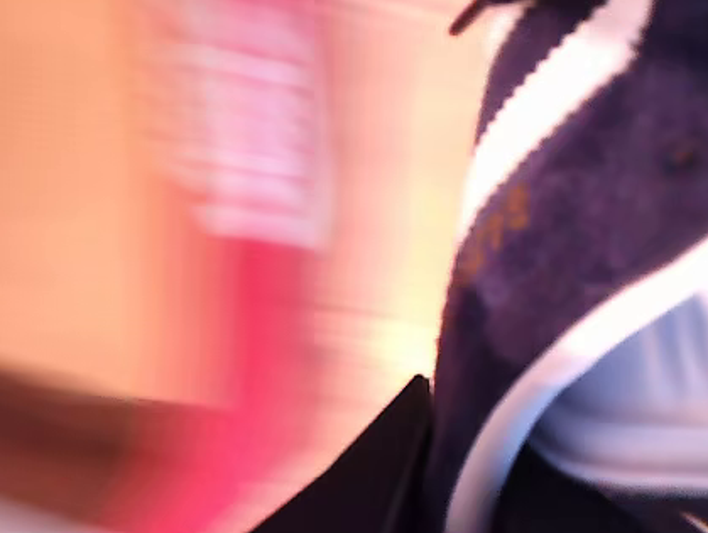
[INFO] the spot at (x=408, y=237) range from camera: 30.9 centimetres.
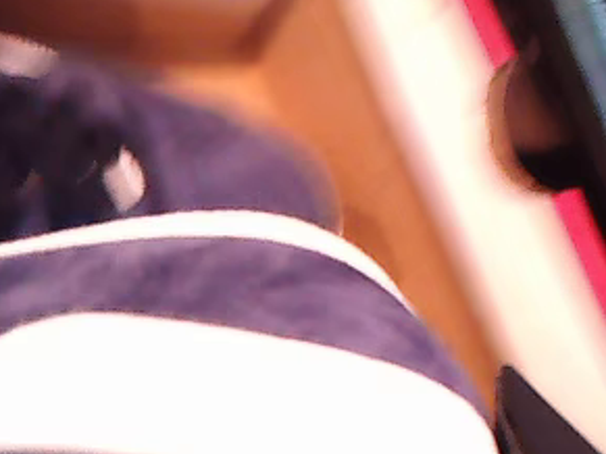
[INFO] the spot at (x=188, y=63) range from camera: 34.3 centimetres.
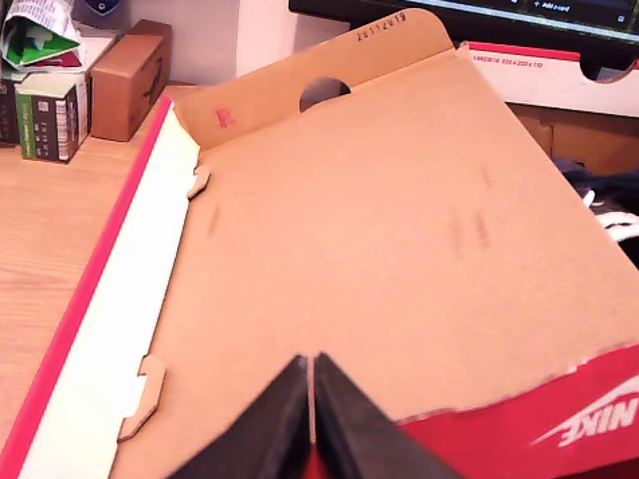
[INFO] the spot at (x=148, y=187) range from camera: 34.1 centimetres.
